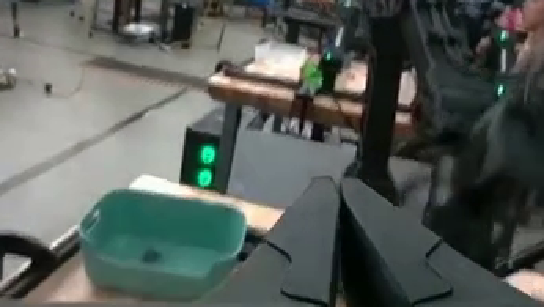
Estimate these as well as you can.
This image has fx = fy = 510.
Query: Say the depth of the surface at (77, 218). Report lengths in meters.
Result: 2.447 meters
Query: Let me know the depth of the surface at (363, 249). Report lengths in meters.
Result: 0.078 meters
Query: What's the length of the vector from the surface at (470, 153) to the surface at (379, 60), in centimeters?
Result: 27.0 centimeters
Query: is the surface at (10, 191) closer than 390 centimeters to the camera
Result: Yes
